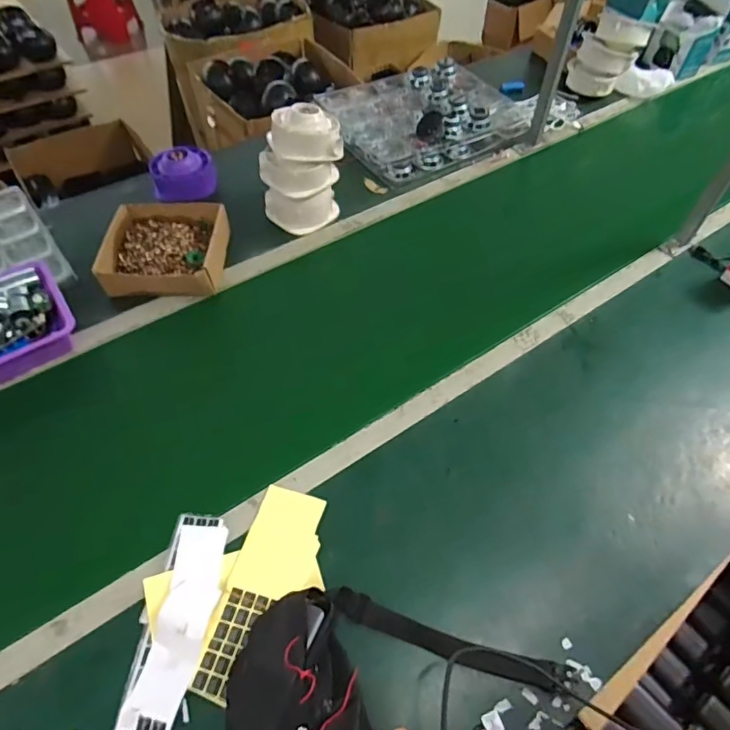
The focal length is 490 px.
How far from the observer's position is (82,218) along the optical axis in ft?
3.395

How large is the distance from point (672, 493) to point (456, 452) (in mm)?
307

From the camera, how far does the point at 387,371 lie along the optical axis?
1272 mm

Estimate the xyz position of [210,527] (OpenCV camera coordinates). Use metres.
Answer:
(-0.209, 0.220, 0.659)

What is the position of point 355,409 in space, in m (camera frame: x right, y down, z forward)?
(-0.027, 0.119, 1.308)

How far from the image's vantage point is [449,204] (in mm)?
1073

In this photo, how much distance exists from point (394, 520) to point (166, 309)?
577 mm

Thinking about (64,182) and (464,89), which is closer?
(464,89)

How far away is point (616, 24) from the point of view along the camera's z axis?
125.8 cm

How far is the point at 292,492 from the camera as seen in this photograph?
2.281 feet

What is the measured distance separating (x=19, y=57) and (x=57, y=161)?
1.789 feet

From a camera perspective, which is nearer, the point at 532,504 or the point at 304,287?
the point at 532,504

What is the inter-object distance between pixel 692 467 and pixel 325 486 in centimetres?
53.7

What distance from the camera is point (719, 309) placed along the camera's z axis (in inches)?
35.59

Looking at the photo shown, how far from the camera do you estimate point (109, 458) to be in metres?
1.302

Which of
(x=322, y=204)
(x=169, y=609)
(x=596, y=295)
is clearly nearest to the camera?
(x=169, y=609)

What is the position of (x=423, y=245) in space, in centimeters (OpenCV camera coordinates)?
(13.6, -27.9, 113.4)

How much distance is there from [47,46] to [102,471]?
1.749 m

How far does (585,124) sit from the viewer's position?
1272mm

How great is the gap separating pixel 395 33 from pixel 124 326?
1.938 m

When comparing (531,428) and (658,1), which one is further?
(658,1)

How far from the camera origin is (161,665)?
562 millimetres

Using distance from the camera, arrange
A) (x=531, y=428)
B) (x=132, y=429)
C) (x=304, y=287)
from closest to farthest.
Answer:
(x=531, y=428) < (x=304, y=287) < (x=132, y=429)
